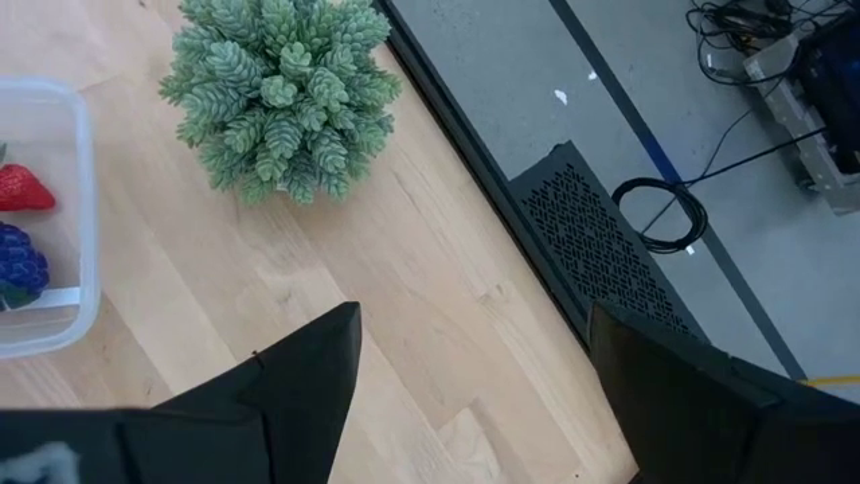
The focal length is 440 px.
1. The pale-green spiky ball at (278, 85): offset from the fingertips, in the hand frame? Reply in plain English.
In the end effector's own frame, reaching the pale-green spiky ball at (278, 85) takes a move of 3.8 in to the left, 2.1 in up and 6.3 in forward.
2. distance gripper fingertips→the strawberry at (24, 195)? Reply in plain English.
From the end effector fingertips to the strawberry at (24, 195) it is 13.4 in.
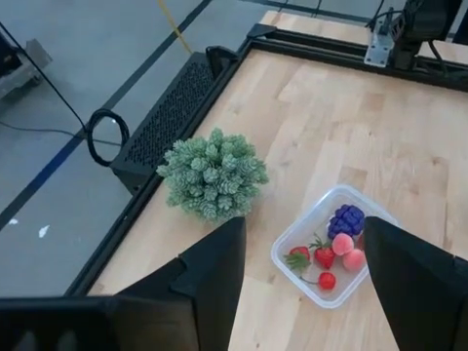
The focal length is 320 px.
3. The pink berry at (341, 243): offset from the fingertips, in the hand frame? Reply in plain English.
In the end effector's own frame, reaching the pink berry at (341, 243) takes a move of 3.3 in to the right, 7.7 in down and 12.3 in forward.
4. distance gripper fingertips→the pale-green spiky ball at (214, 172)? Reply in plain English.
From the end effector fingertips to the pale-green spiky ball at (214, 172) it is 12.9 in.
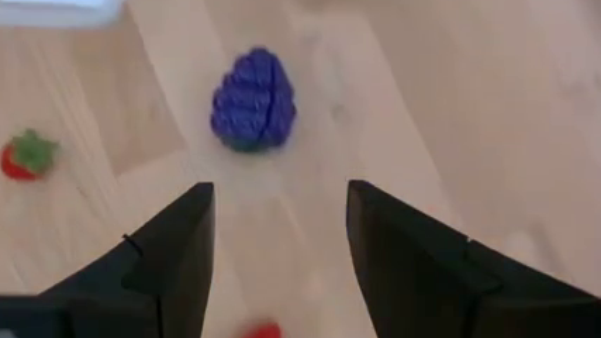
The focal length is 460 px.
5. distance gripper fingertips→the small strawberry at (26, 157)? Reply in plain English.
From the end effector fingertips to the small strawberry at (26, 157) it is 8.4 in.
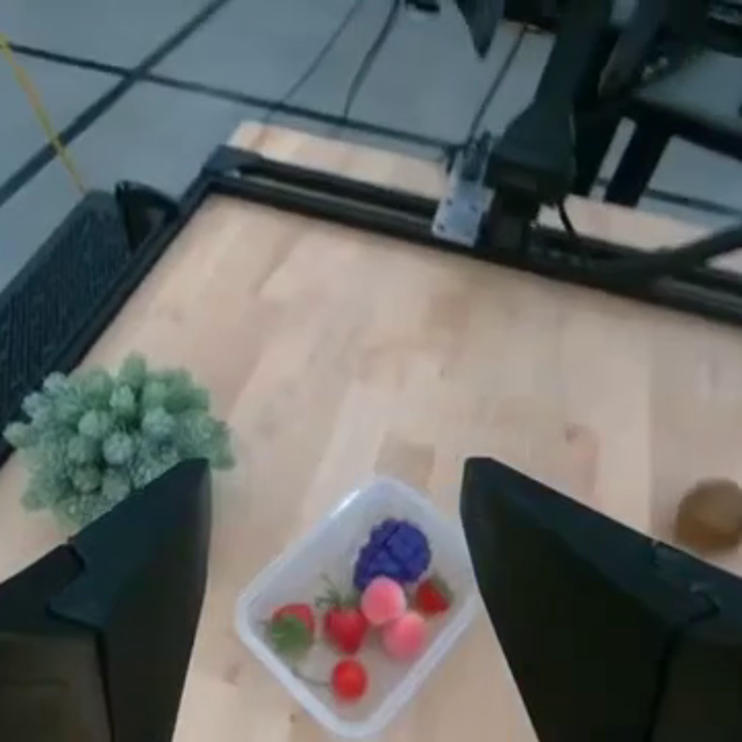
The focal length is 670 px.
6. distance gripper fingertips→the pink berry at (384, 604)? Reply in plain English.
From the end effector fingertips to the pink berry at (384, 604) it is 15.7 in.
